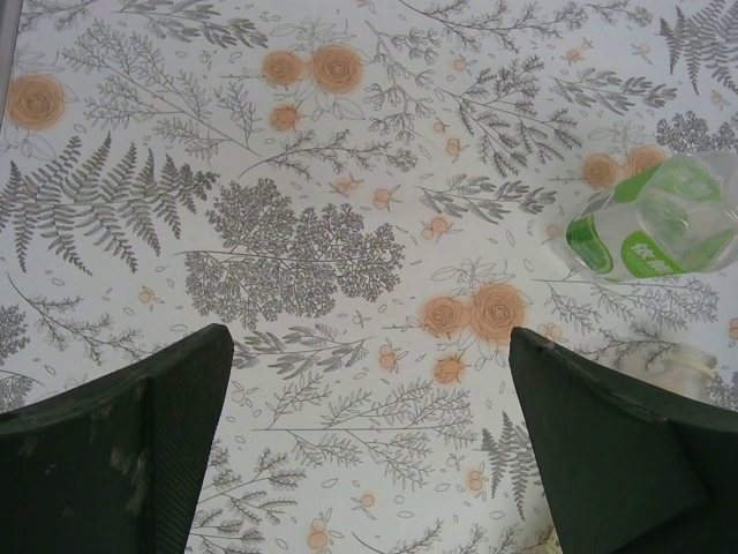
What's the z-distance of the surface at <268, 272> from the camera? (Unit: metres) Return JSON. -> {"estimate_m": 0.324}
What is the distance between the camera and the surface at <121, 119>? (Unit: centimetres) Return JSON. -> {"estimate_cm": 32.4}
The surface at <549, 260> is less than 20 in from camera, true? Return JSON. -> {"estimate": true}
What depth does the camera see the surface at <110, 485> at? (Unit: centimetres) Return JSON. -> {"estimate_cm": 8.0}
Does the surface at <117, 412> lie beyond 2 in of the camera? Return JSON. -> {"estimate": true}
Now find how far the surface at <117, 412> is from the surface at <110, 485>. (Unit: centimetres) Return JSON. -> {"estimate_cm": 1.3}
